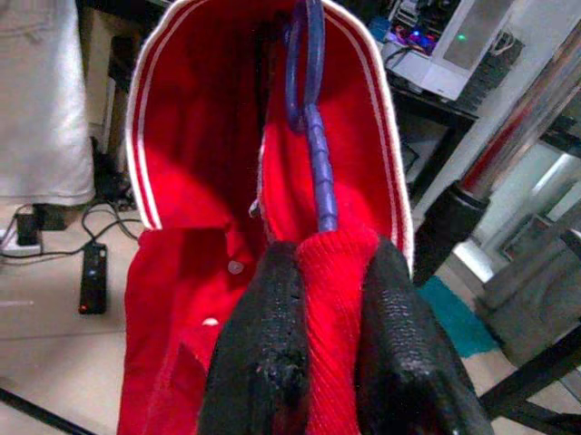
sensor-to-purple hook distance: 113 millimeters
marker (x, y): no marker visible
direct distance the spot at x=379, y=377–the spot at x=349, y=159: 74 millimeters
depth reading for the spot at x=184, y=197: 199 millimeters
